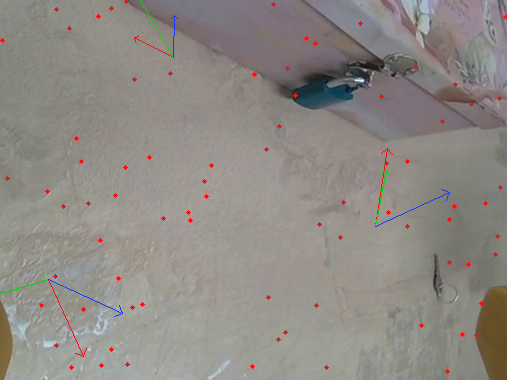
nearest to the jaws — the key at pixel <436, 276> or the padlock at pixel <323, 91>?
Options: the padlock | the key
the padlock
